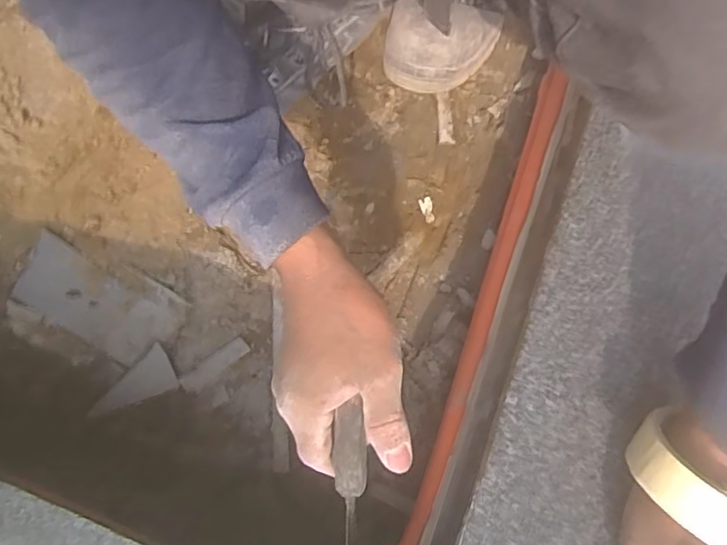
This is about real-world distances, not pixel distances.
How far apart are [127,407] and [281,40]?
0.360m

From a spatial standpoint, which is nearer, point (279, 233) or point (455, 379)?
point (279, 233)

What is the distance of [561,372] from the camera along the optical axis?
336 mm

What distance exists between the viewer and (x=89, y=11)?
0.250 m

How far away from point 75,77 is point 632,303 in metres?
0.492

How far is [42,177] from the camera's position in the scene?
19.09 inches

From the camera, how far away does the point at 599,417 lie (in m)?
0.330

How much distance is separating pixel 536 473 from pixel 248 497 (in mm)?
256

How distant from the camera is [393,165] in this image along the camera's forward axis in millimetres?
558

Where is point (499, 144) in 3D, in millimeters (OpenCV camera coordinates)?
(135, -129, 548)

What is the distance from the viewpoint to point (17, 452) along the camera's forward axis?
17.42 inches

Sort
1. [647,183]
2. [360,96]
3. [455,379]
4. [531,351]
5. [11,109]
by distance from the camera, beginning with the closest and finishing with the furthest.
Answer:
[531,351] → [647,183] → [455,379] → [11,109] → [360,96]

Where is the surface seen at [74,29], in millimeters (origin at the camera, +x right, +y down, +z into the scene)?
(-141, -118, 254)

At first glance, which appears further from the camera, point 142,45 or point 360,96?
point 360,96

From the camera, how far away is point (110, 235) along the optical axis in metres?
0.500

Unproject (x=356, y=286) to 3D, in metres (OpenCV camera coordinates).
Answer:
(-0.004, 0.008, 0.302)

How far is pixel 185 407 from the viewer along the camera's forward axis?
0.500 metres

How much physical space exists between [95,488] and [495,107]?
52.2 centimetres

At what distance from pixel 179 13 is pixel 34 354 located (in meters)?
0.360

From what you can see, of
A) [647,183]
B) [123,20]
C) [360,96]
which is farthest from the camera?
[360,96]

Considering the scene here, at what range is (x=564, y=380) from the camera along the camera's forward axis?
13.16 inches

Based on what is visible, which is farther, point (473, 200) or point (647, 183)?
point (473, 200)

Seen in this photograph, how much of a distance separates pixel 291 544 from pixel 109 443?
0.187 m
